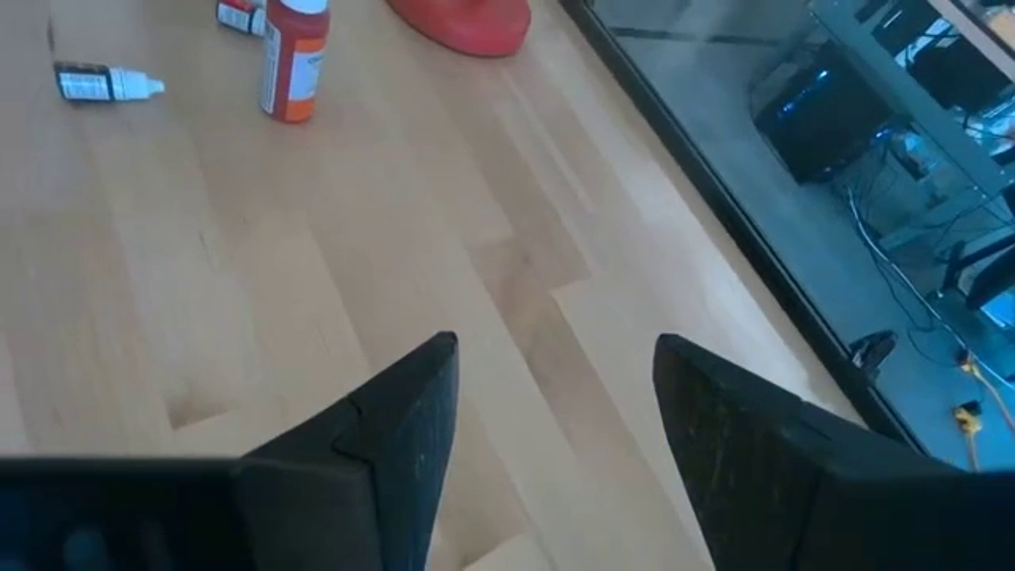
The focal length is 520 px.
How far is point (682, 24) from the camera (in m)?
3.062
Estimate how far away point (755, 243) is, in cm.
50.1
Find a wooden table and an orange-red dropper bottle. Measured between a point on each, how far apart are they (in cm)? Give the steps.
Wooden table: pixel (317, 286), depth ≈ 29.0 cm
Orange-red dropper bottle: pixel (294, 61), depth ≈ 30.1 cm
Gap across the image ≈ 13.4 cm
Depth gap = 30.1 − 29.0 = 1.1 cm
Distance = √(gap across the image² + depth gap²) = √(13.4² + 1.1²) = 13.4 cm
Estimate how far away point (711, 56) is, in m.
3.004
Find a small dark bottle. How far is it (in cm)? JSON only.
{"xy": [99, 84], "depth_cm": 28.0}
